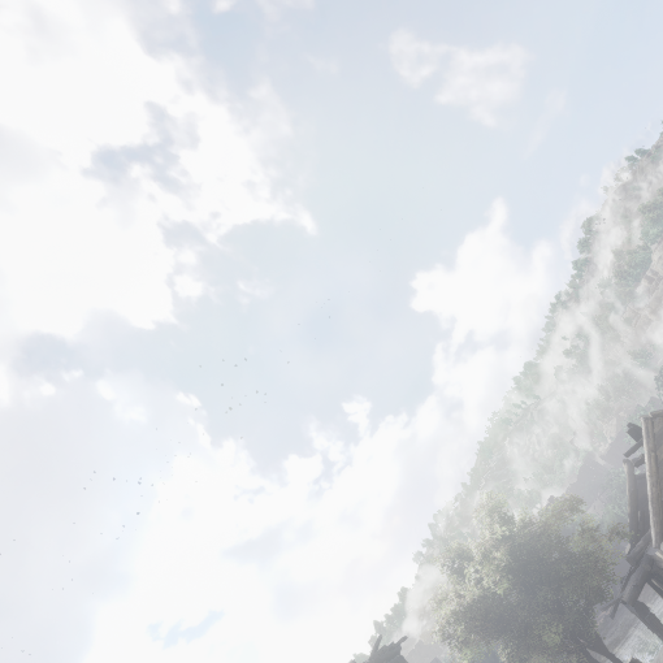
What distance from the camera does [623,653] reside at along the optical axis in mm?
45112

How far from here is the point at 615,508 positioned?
56.9 meters

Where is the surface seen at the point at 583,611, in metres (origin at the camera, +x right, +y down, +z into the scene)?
(14.06, 15.68, 23.56)

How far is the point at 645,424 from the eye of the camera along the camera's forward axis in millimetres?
18233

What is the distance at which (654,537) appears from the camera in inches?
650

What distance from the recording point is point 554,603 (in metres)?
25.0

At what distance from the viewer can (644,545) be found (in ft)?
66.5

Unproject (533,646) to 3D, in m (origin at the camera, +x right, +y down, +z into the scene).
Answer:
(11.08, 17.30, 23.06)

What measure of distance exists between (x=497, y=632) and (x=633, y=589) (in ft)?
30.0

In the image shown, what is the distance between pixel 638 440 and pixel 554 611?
469 inches

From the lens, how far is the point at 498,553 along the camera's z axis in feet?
78.8

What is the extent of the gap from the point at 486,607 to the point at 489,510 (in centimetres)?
563

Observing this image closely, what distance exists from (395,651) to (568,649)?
33.9ft

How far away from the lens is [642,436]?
747 inches

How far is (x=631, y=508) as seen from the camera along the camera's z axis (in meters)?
24.4

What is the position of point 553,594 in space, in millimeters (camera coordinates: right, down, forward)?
(12839, 15270, 24381)

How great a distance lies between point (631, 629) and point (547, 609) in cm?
3359
